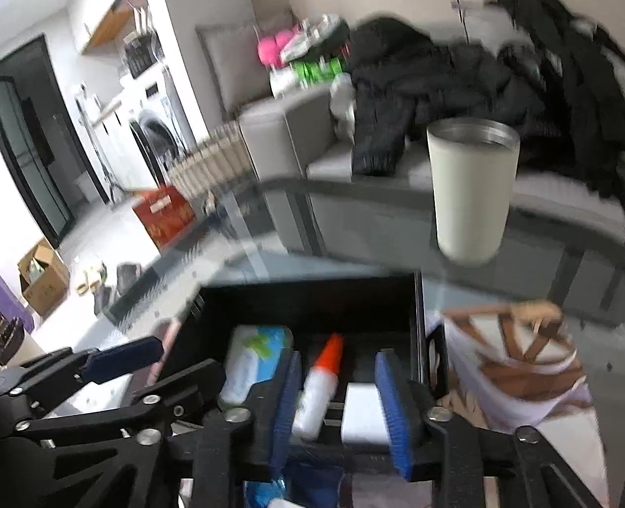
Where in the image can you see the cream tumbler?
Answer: <471, 190>
